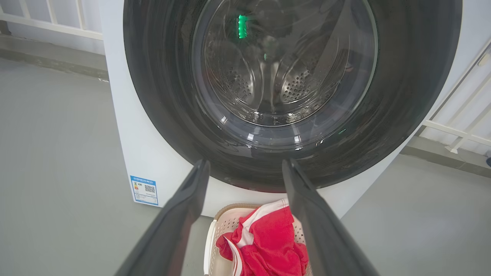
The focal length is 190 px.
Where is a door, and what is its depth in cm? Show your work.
Position in the image: (402, 96)
Edge pixels: (138, 96), (437, 96)
Apparent size = 437 - 138 = 299 px
True size ~ 49.4 cm
Distance from the camera = focal length * true size / apparent size = 190 * 49.4 / 299 = 31.4 cm
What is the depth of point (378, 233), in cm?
68.3
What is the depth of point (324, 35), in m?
0.309
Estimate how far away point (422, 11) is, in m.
0.225
